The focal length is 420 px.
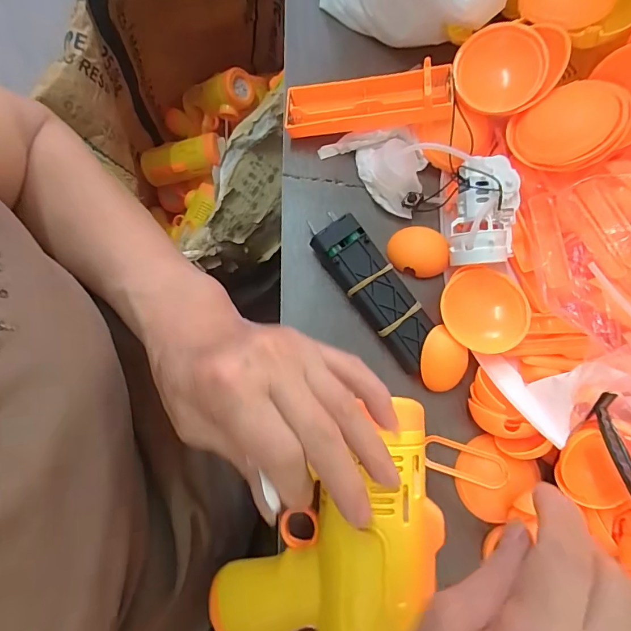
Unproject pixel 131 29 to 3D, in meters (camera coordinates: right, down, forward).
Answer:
(-0.238, -0.369, 0.537)

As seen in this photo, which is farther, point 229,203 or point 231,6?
point 231,6

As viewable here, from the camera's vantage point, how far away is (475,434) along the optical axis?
0.897ft

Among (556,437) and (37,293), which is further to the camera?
(556,437)

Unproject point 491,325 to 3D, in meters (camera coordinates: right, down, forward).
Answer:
(0.109, 0.006, 0.257)

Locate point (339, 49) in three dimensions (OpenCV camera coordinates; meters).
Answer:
(0.019, -0.215, 0.335)

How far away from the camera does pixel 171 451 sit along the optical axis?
0.254m

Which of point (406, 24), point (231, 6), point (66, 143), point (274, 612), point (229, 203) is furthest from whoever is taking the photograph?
point (231, 6)

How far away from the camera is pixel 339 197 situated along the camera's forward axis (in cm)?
30.0

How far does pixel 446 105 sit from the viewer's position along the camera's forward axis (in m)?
0.264

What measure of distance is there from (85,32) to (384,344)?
0.471m

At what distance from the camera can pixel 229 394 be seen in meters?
0.165

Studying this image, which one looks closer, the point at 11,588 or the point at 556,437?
the point at 11,588

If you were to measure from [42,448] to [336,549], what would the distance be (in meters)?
0.145

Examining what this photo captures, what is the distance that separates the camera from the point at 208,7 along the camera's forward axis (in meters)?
0.584

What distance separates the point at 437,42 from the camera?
30.9 centimetres

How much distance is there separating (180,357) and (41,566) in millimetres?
89

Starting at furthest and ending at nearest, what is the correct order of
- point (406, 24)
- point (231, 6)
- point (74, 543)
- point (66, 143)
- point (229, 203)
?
point (231, 6) > point (229, 203) > point (406, 24) > point (66, 143) > point (74, 543)

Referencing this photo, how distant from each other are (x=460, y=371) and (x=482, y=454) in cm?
5.3

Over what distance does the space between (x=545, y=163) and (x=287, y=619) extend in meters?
0.304

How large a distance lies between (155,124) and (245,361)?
2.307 ft

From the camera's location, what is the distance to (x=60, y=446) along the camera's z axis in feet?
0.523

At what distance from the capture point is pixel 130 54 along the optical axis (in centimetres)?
57.5
